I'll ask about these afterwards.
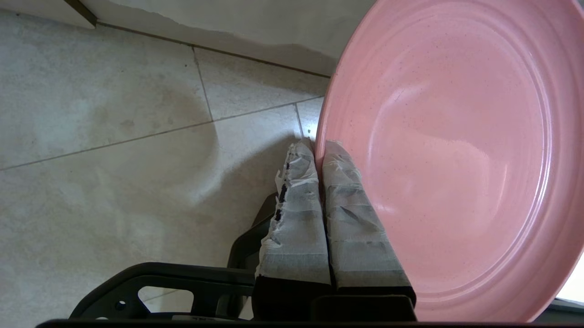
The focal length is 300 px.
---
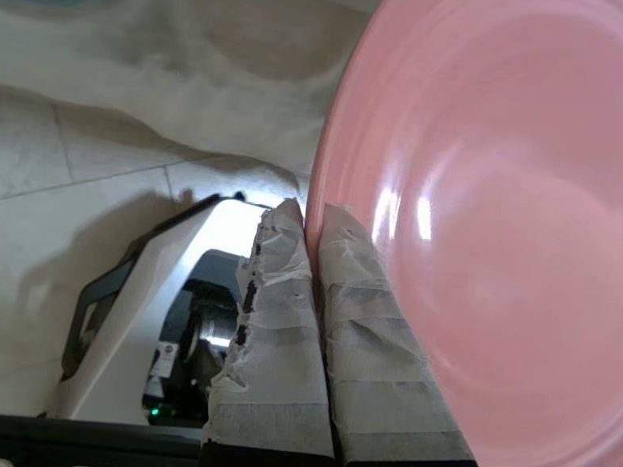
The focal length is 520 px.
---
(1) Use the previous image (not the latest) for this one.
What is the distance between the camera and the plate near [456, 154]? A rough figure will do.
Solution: ~0.17 meters
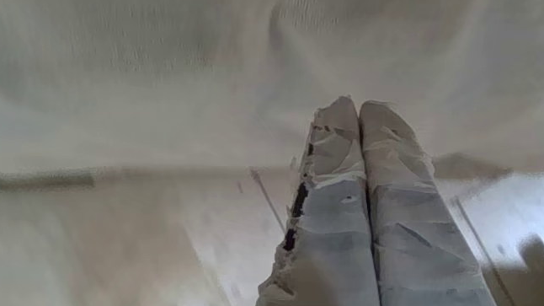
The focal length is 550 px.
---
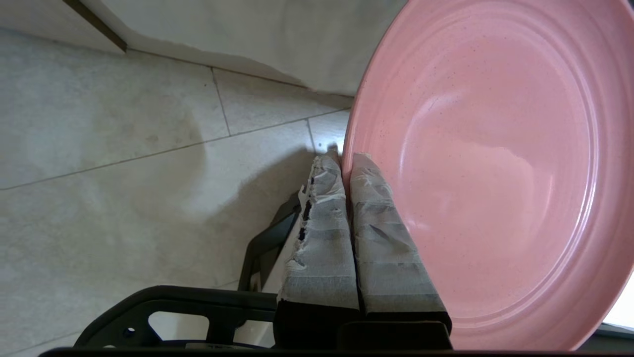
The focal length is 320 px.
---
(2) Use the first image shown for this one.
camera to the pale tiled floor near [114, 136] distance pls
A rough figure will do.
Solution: ~0.58 meters
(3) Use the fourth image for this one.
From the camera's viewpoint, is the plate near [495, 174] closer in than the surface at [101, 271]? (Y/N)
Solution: Y
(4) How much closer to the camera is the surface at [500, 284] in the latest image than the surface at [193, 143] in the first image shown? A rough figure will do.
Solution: 0.44 meters
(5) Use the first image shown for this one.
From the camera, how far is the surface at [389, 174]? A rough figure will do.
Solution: ~0.16 meters
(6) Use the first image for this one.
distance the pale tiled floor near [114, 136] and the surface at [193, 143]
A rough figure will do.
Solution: ~0.15 meters
